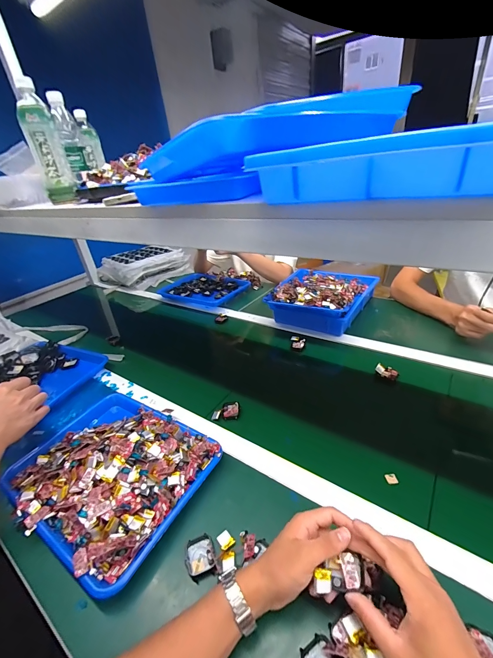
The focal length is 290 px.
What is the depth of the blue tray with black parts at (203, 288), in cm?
120.2
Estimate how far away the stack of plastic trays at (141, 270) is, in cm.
145.5
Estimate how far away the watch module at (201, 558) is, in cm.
39.4
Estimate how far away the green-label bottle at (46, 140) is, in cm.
61.7
